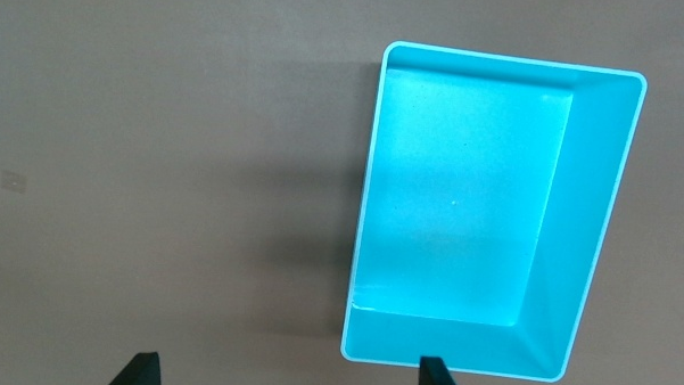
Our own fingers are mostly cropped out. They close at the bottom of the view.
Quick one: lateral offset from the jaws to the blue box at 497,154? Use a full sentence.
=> To be in line with the blue box at 497,154, the fingertips should slide 8.6 inches right.
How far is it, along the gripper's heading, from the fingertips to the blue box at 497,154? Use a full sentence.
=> Measured along the approach axis, the fingertips are short of the blue box at 497,154 by 14.0 inches.
